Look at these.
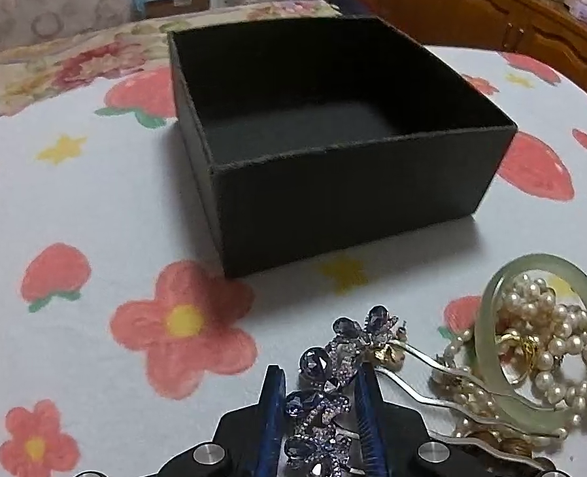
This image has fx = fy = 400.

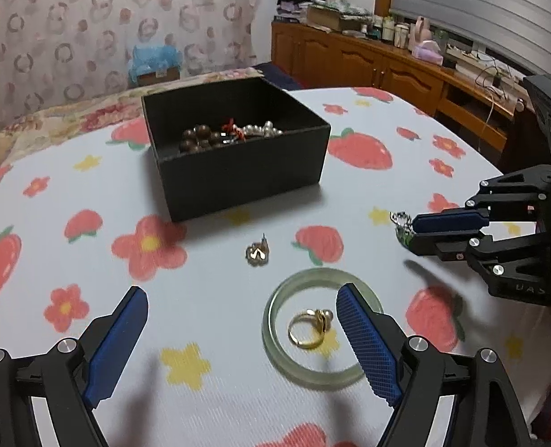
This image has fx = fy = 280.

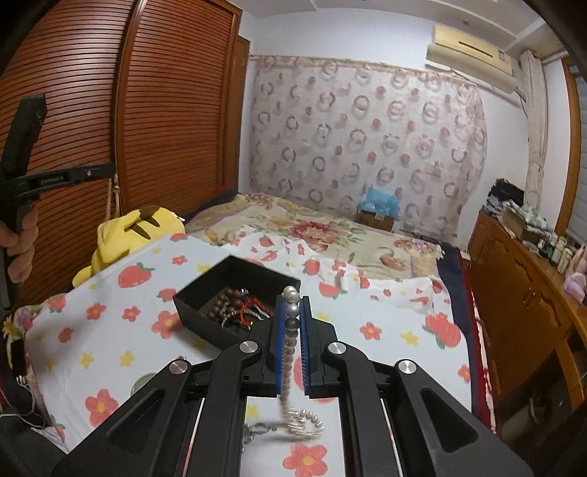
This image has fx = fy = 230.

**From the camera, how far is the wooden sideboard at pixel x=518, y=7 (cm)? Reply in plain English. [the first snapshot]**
The depth is 111.2 cm.

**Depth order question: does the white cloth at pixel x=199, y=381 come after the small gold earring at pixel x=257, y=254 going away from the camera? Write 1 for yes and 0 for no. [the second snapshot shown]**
0

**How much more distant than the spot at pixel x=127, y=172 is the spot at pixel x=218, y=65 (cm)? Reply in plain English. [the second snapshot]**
About 163.0 cm.

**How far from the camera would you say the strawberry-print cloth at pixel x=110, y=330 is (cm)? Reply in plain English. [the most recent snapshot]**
24.3 cm from the camera.

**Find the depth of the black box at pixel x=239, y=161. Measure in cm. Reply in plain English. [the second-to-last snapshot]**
The camera is 17.8 cm from the black box at pixel x=239, y=161.

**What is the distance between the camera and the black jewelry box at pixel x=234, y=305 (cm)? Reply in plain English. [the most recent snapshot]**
The black jewelry box at pixel x=234, y=305 sits about 30.5 cm away.

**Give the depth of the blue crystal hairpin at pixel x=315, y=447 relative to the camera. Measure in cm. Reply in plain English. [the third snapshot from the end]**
Its depth is about 10.8 cm.

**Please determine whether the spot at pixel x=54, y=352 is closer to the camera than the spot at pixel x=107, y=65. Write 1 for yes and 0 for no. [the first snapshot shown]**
1

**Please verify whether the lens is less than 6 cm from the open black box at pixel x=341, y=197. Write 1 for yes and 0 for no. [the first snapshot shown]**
0

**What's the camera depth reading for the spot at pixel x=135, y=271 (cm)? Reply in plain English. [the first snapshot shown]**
The spot at pixel x=135, y=271 sits about 15.8 cm away.

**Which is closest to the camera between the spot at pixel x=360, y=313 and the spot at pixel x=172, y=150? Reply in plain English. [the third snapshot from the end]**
That would be the spot at pixel x=360, y=313.

